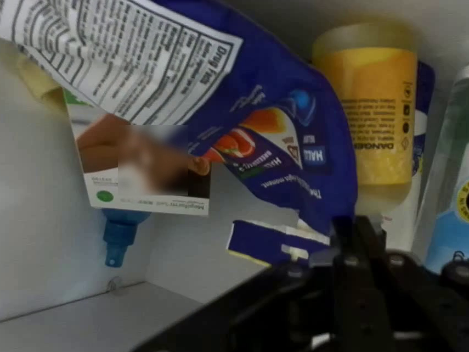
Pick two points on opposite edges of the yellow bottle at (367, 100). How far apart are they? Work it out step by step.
Actual span ≈ 8.4 cm
Endpoints: (362, 24), (375, 218)
Span in the image = √((375 - 362)² + (218 - 24)²) = 194 px
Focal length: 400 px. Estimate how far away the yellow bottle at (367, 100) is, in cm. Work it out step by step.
Distance from the camera = focal length · actual span / span in the image = 400 · 8.4 / 194 = 17.3 cm
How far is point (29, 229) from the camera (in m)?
0.30
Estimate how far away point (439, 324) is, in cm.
9.1
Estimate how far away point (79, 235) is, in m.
0.35
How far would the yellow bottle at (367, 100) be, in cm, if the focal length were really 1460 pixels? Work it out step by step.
Distance from the camera = focal length · actual span / span in the image = 1460 · 8.4 / 194 = 63.2 cm
